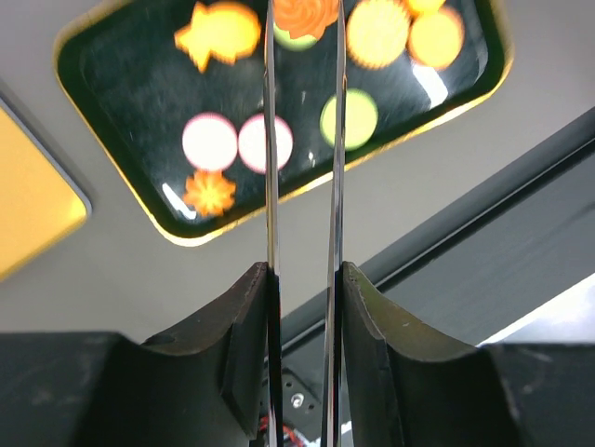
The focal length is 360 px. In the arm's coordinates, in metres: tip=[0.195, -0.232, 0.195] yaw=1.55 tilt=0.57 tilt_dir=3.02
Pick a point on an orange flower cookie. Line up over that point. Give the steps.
Orange flower cookie: at (209, 191)
Going straight down, the gripper lands at: (294, 188)
Gap right in the image ≈ -0.073 m
Gap up in the image ≈ -0.003 m
Image right, in the arm's axes = (cos(yaw), sin(yaw)) = (cos(1.55), sin(1.55)) = (0.021, 1.000)
Image up, in the arm's axes = (-sin(yaw), cos(yaw)) = (-1.000, 0.021)
Move = gap right * image right + gap up * image up = -0.073 * (0.021, 1.000) + (-0.003) * (-1.000, 0.021) = (0.001, -0.073) m
New position = tip + move = (0.195, -0.232) + (0.001, -0.073) = (0.196, -0.305) m
Distance to move = sqrt(0.001^2 + (-0.073)^2) = 0.073 m
Lined up to begin with (within 0.02 m)? 0.073 >= 0.02, so no
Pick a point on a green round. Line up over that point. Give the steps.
Green round: at (300, 44)
Going straight down, the gripper lands at: (294, 188)
Gap right in the image ≈ 0.007 m
Gap up in the image ≈ 0.112 m
Image right, in the arm's axes = (cos(yaw), sin(yaw)) = (cos(1.55), sin(1.55)) = (0.021, 1.000)
Image up, in the arm's axes = (-sin(yaw), cos(yaw)) = (-1.000, 0.021)
Move = gap right * image right + gap up * image up = 0.007 * (0.021, 1.000) + 0.112 * (-1.000, 0.021) = (-0.112, 0.009) m
New position = tip + move = (0.195, -0.232) + (-0.112, 0.009) = (0.083, -0.223) m
Distance to move = sqrt((-0.112)^2 + 0.009^2) = 0.112 m
Lined up to begin with (within 0.02 m)? 0.112 >= 0.02, so no
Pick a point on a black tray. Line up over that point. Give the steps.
Black tray: at (135, 88)
Going straight down, the gripper lands at: (294, 188)
Gap right in the image ≈ -0.126 m
Gap up in the image ≈ 0.082 m
Image right, in the arm's axes = (cos(yaw), sin(yaw)) = (cos(1.55), sin(1.55)) = (0.021, 1.000)
Image up, in the arm's axes = (-sin(yaw), cos(yaw)) = (-1.000, 0.021)
Move = gap right * image right + gap up * image up = -0.126 * (0.021, 1.000) + 0.082 * (-1.000, 0.021) = (-0.085, -0.124) m
New position = tip + move = (0.195, -0.232) + (-0.085, -0.124) = (0.110, -0.356) m
Distance to move = sqrt((-0.085)^2 + (-0.124)^2) = 0.150 m
Lined up to begin with (within 0.02 m)? 0.150 >= 0.02, so no
